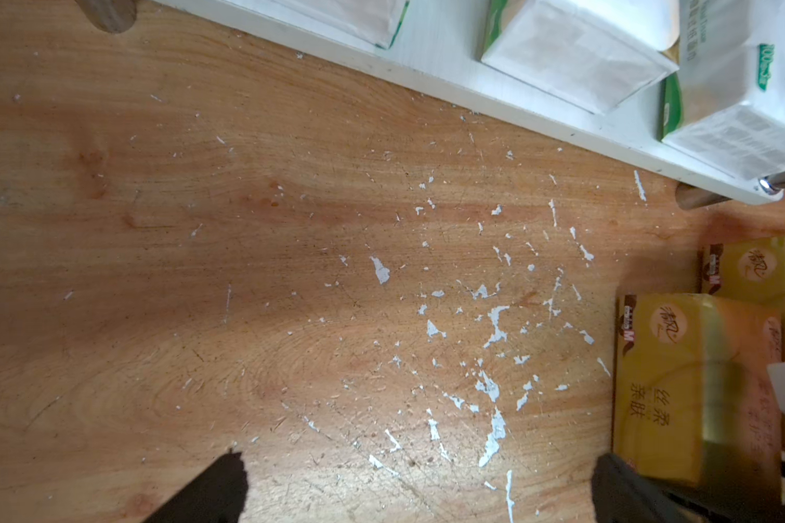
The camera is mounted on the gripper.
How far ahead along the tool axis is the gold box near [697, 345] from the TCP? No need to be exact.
Roughly 13 cm
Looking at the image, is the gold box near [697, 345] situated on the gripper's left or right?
Right
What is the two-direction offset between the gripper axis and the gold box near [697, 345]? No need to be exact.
Right: 19 cm, down: 6 cm
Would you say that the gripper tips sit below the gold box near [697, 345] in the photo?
Yes
